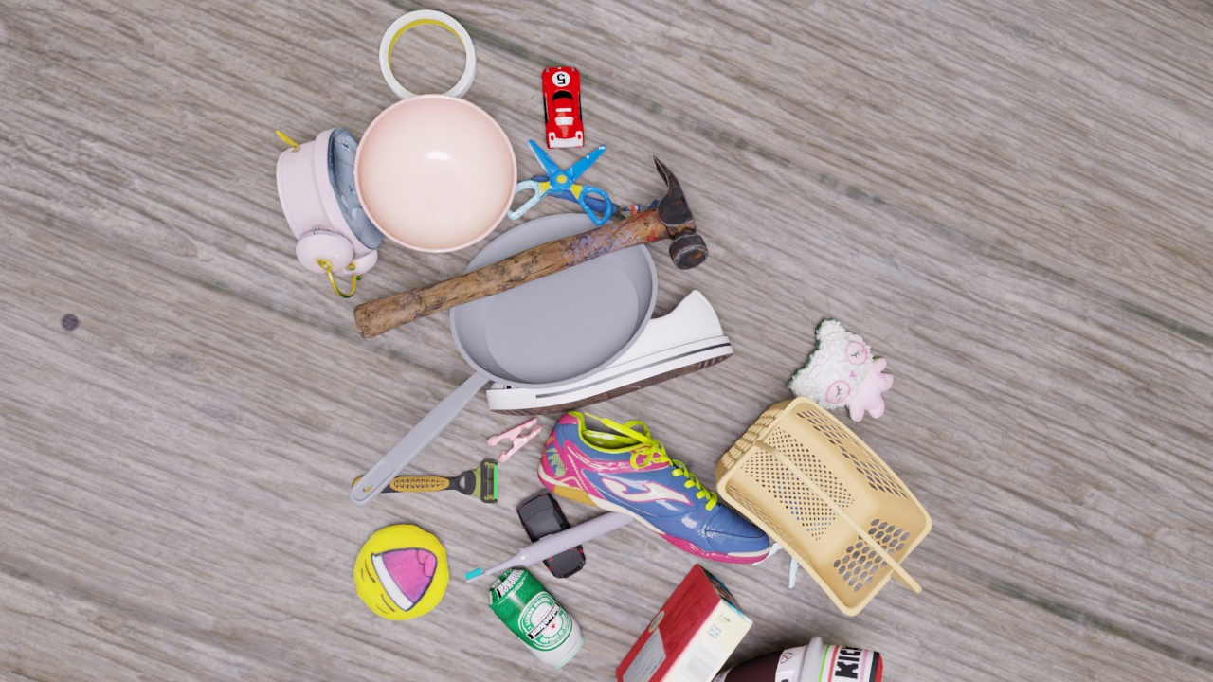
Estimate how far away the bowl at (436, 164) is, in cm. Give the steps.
Edges: (355, 174), (517, 174)
Actual size ≈ 15.6 cm
Apparent size = 517 - 355 = 162 px
Focal length ≈ 870 px
Distance from the camera = focal length * actual size / apparent size = 870 * 15.6 / 162 = 83.8 cm
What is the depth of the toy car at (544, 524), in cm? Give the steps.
Edges: (529, 495), (573, 574)
Actual size ≈ 9.1 cm
Apparent size = sqrt((573 - 529)^2 + (574 - 495)^2) = 90 px
Distance from the camera = focal length * actual size / apparent size = 870 * 9.1 / 90 = 88.0 cm
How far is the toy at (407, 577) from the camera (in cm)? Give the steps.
Edges: (401, 523), (401, 620)
Actual size ≈ 9.6 cm
Apparent size = 620 - 523 = 97 px
Distance from the camera = focal length * actual size / apparent size = 870 * 9.6 / 97 = 86.1 cm
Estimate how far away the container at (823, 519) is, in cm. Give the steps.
Edges: (747, 428), (920, 591)
Actual size ≈ 22.4 cm
Apparent size = sqrt((920 - 747)^2 + (591 - 428)^2) = 238 px
Distance from the camera = focal length * actual size / apparent size = 870 * 22.4 / 238 = 81.9 cm
